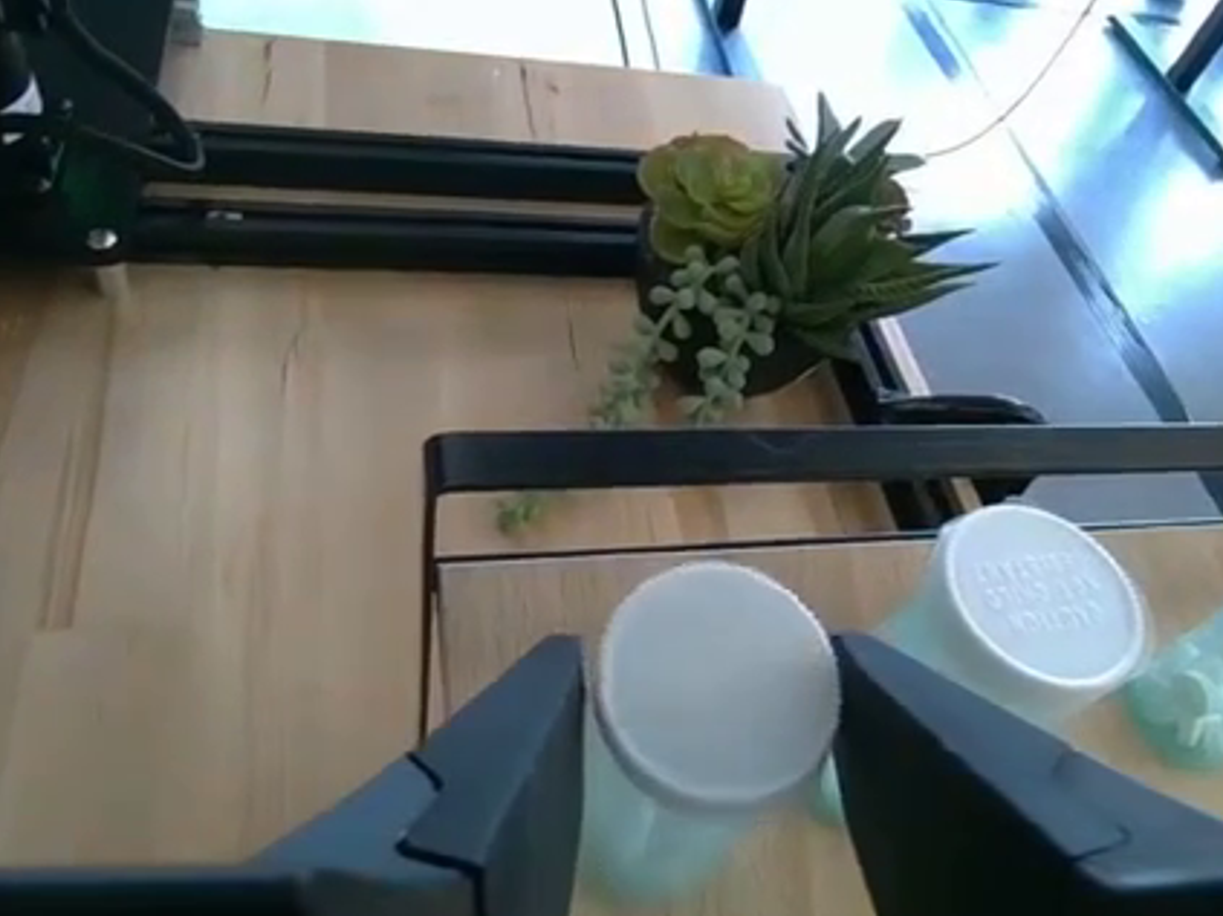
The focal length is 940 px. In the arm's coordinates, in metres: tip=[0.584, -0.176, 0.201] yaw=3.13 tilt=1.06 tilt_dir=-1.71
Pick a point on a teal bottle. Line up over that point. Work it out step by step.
Teal bottle: pixel (706, 723)
Where the gripper would land: (721, 669)
Error right in the image ≈ -0.004 m
Error up in the image ≈ -0.010 m
Image right, in the arm's axes = (cos(yaw), sin(yaw)) = (cos(3.13), sin(3.13)) = (-1.000, 0.012)
Image up, in the arm's axes = (-sin(yaw), cos(yaw)) = (-0.012, -1.000)
Move = error right · image right + error up · image up = -0.004 · (-1.000, 0.012) + (-0.010) · (-0.012, -1.000) = (0.004, 0.010) m
Goal = tip + move = (0.584, -0.176) + (0.004, 0.010) = (0.588, -0.166) m
Length of the move = √(0.004² + 0.010²) = 0.011 m
Lined up before the move (within 0.02 m)? 0.011 < 0.02, so yes
